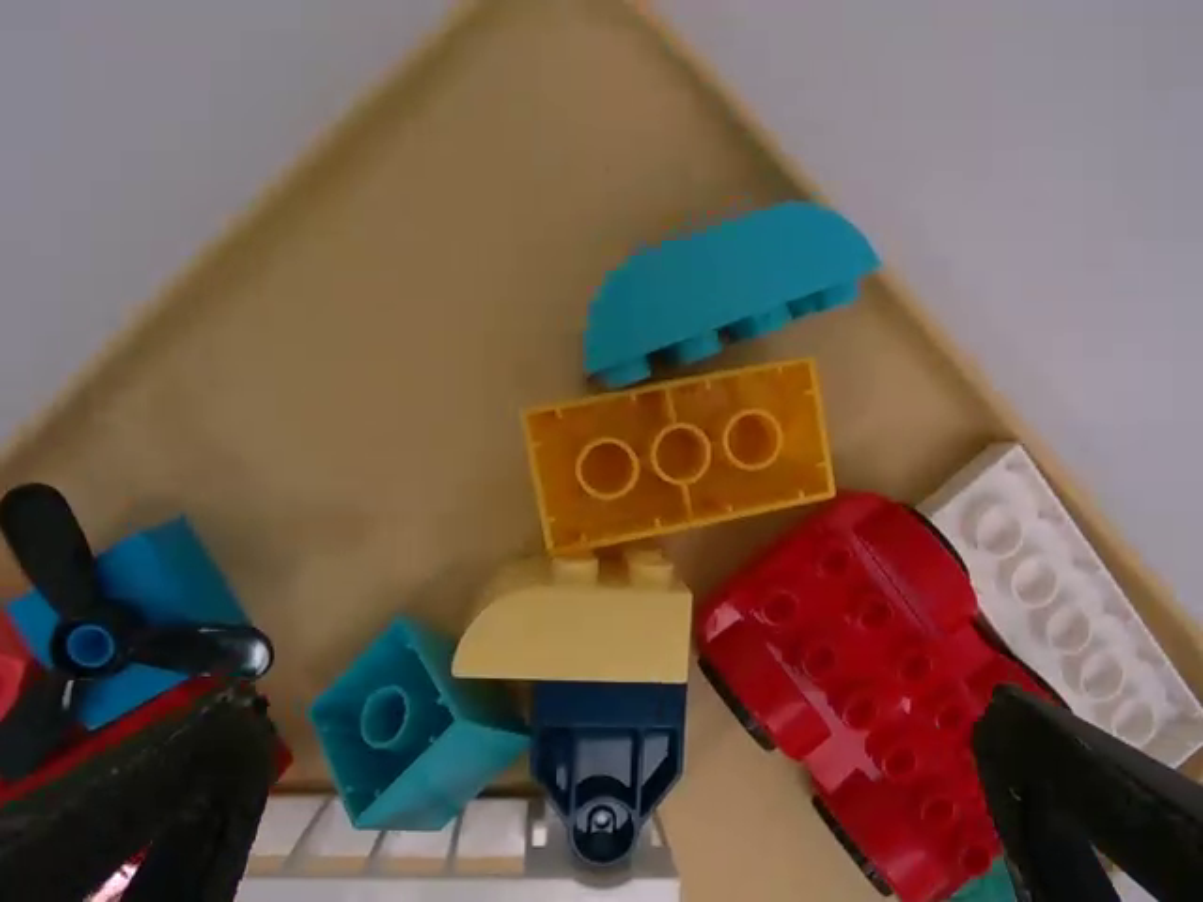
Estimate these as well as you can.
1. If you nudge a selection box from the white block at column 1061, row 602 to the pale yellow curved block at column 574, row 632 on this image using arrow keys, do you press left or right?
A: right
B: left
B
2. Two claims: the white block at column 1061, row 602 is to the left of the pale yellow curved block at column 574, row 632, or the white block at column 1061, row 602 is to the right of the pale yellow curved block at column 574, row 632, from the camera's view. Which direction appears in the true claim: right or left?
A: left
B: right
B
